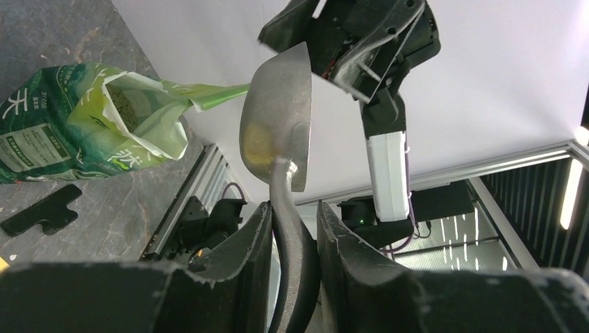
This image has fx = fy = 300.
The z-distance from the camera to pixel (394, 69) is 37.3 centimeters.
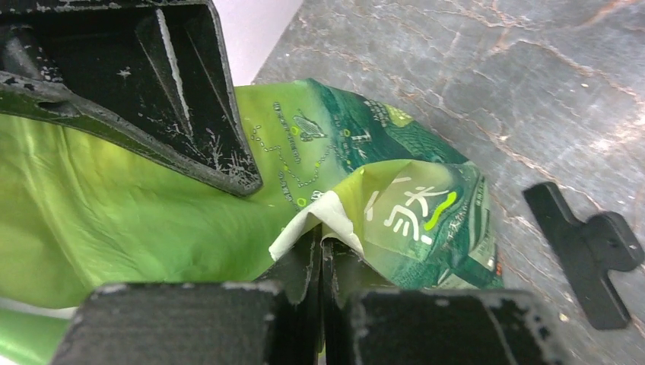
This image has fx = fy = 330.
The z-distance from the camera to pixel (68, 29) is 9.3 centimeters.
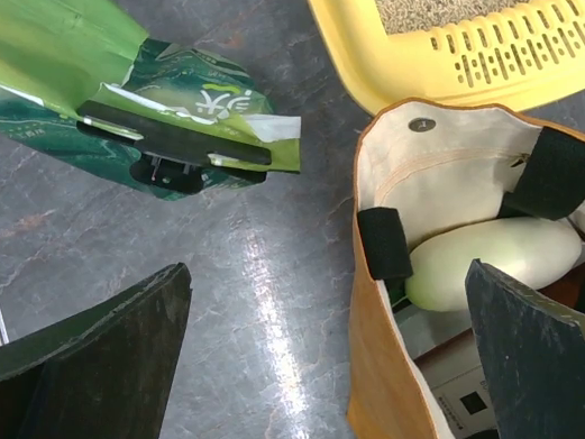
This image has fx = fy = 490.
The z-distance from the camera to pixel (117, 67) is 28.4 centimeters.
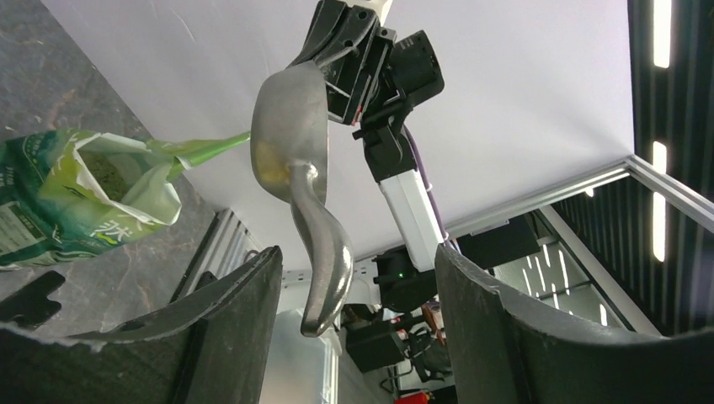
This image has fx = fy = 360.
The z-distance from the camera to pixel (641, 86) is 257.5 centimeters.
